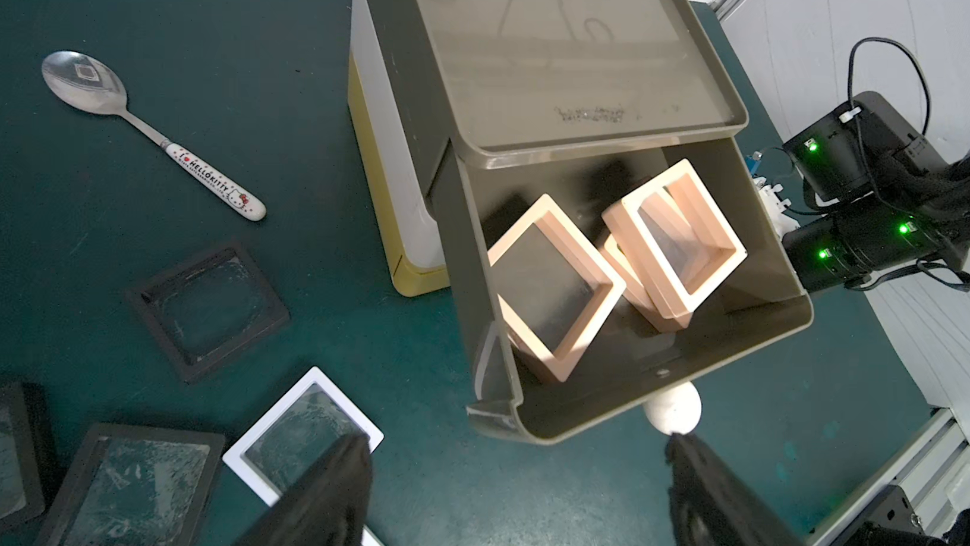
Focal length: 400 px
<question>move needed by the fingertips to reach the spoon, gripper frame
1: 317 mm right, 52 mm up, 241 mm forward
2: 317 mm left, 52 mm up, 241 mm forward
3: 317 mm right, 52 mm down, 241 mm forward
4: 317 mm left, 52 mm down, 241 mm forward</question>
<answer>2</answer>
<question>Would you say the white ball knob is left or right of the gripper?
1: right
2: left</question>
<answer>1</answer>
<question>Guess how far the white ball knob is from the lens.
1: 93 mm
2: 195 mm</question>
<answer>2</answer>
